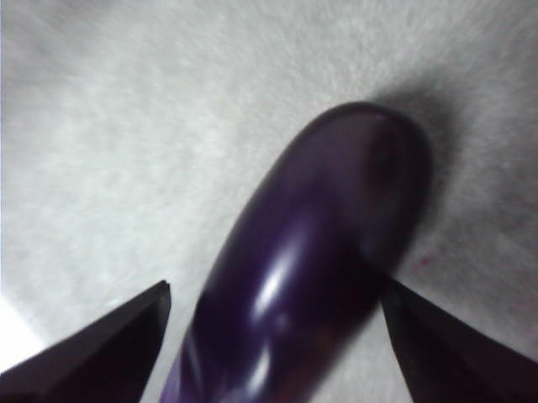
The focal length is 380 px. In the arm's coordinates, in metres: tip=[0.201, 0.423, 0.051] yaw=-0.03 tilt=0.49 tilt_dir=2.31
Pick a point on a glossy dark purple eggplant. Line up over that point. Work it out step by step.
Glossy dark purple eggplant: at (310, 269)
Spot straight below the gripper: (278, 291)
Error right in the picture ~ 0.017 m
Error up in the picture ~ 0.014 m
Picture right, in the arm's axes = (cos(yaw), sin(yaw)) = (cos(-0.03), sin(-0.03)) = (1.000, -0.030)
Picture up, in the arm's axes = (-sin(yaw), cos(yaw)) = (0.030, 1.000)
Move = error right * picture right + error up * picture up = 0.017 * (1.000, -0.030) + 0.014 * (0.030, 1.000) = (0.017, 0.013) m
Target = tip + move = (0.201, 0.423) + (0.017, 0.013) = (0.218, 0.436) m
Distance to move = sqrt(0.017**2 + 0.013**2) = 0.021 m
Lined up to begin with (within 0.02 m)? 0.021 >= 0.02, so no
